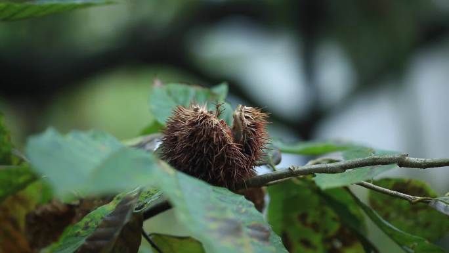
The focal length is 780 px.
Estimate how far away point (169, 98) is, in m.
0.603
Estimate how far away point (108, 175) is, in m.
0.317
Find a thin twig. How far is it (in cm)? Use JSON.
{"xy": [394, 193], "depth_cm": 42.6}
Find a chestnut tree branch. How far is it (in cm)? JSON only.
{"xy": [343, 168], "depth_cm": 41.3}
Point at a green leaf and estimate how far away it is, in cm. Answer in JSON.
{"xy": [88, 163], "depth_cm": 33.0}
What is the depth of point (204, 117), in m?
0.461
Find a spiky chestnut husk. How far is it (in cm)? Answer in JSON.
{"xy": [251, 144], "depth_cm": 47.0}
